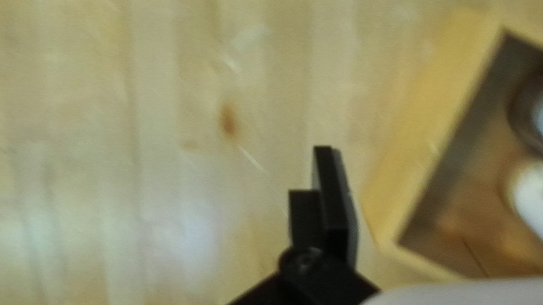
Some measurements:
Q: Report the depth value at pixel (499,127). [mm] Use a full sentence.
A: In this image, the depth of pixel (499,127) is roughly 346 millimeters.
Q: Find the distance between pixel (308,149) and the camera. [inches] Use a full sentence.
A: Pixel (308,149) appears at a camera distance of 14.0 inches.
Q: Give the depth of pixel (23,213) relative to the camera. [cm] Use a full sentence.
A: Relative to the camera, pixel (23,213) sits at a depth of 36.7 centimeters.
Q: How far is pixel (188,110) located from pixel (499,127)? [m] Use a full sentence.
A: The actual distance between pixel (188,110) and pixel (499,127) is close to 0.206 meters.
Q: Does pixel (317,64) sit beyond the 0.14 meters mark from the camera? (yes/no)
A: yes
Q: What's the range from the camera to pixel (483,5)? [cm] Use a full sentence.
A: Seen from the camera, pixel (483,5) lies at a depth of 32.6 centimeters.
